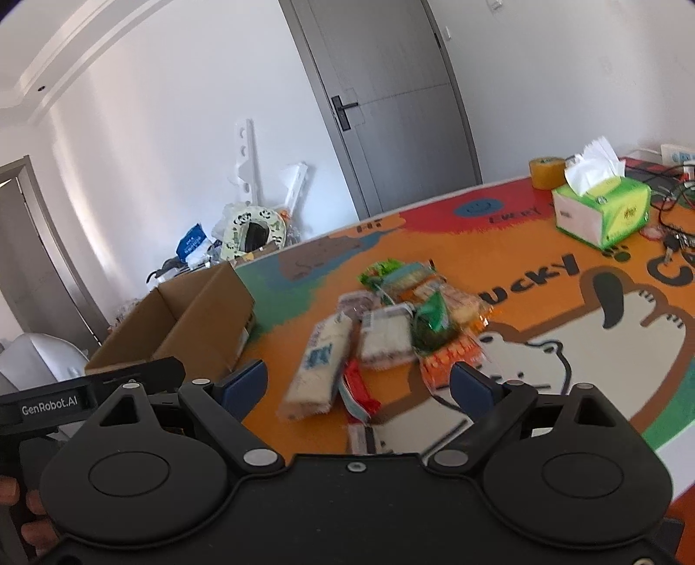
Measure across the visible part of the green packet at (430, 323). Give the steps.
Physical span ~ 3.7 cm
Edge pixels: (412, 332), (449, 315)
Span in the image = sqrt((449 - 412)**2 + (332 - 315)**2) = 41 px
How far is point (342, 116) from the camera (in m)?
1.789
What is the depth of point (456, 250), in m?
0.447
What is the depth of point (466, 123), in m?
1.788
